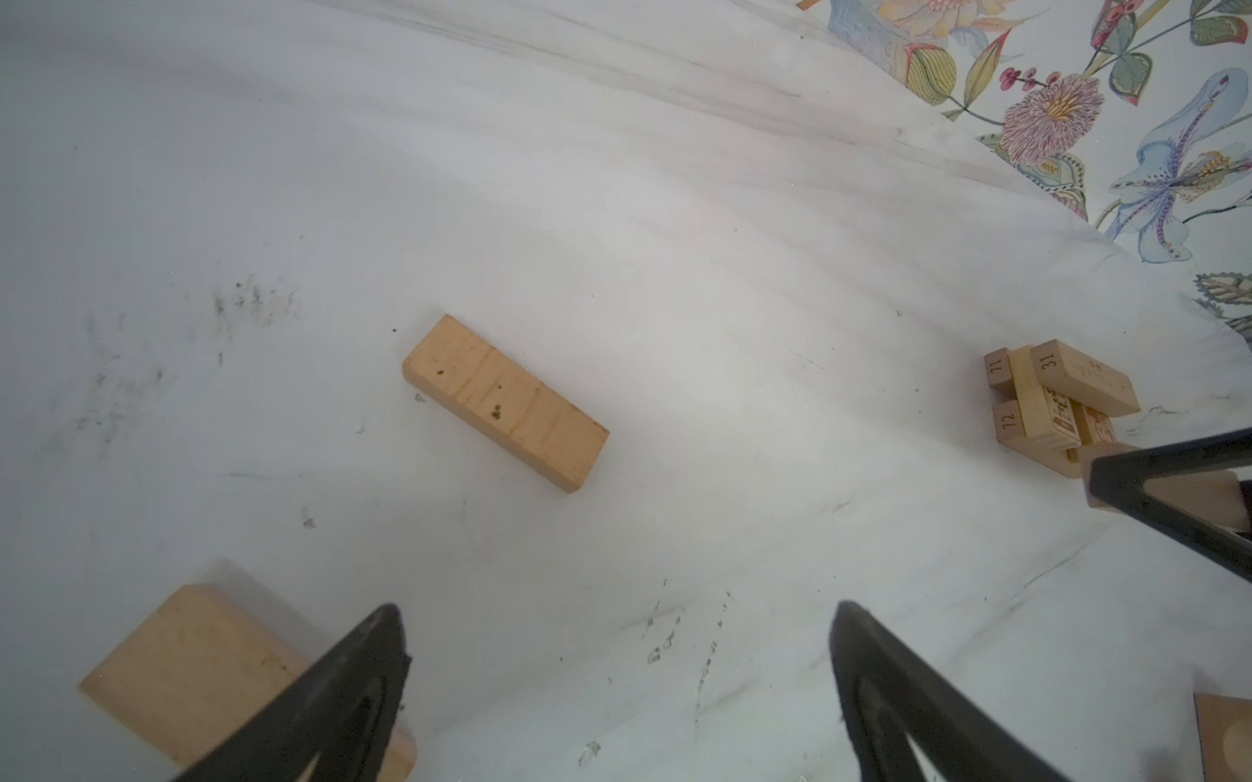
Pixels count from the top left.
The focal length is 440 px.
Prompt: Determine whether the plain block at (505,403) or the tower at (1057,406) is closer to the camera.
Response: plain block

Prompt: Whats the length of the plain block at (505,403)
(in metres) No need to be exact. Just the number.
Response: 0.08

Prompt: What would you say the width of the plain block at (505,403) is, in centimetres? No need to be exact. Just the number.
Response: 3

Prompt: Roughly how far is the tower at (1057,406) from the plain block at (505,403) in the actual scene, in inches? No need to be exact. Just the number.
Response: 13

